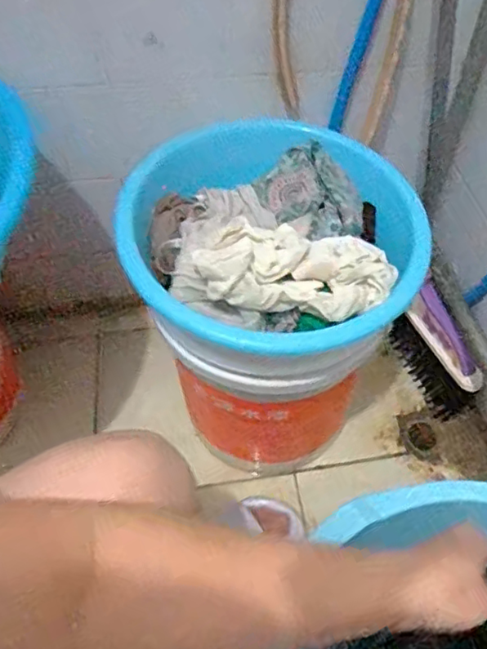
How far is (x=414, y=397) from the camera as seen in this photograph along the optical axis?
3.156 ft

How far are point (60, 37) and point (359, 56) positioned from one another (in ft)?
1.255

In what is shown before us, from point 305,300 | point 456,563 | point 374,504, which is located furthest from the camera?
point 305,300

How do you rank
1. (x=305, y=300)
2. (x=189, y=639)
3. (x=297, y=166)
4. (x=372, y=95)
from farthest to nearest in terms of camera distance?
(x=372, y=95) > (x=297, y=166) > (x=305, y=300) > (x=189, y=639)

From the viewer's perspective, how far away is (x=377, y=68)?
74.2 centimetres

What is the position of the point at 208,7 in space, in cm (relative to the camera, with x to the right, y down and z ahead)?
(-4.4, -39.3, 68.3)

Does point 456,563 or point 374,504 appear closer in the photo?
point 456,563

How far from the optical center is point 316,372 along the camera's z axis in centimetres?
63.5

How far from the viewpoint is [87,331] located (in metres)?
1.052

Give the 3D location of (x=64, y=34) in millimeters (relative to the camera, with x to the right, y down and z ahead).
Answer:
(-221, -358, 692)

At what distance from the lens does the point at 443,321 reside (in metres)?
0.912

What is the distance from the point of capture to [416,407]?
957 mm

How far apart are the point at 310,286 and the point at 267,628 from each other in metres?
0.319

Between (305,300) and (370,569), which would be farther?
(305,300)

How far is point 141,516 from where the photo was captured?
1.167ft

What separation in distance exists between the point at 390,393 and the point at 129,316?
0.478 m

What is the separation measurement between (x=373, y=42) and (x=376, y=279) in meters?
0.365

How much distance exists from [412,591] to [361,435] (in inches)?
22.73

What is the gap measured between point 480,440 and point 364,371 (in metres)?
0.212

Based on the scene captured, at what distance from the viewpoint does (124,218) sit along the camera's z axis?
63.7cm

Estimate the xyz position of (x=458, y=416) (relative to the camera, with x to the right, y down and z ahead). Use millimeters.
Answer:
(350, 148, 934)

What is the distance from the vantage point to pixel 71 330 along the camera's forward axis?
104.4 centimetres

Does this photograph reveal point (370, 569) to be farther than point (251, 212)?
No
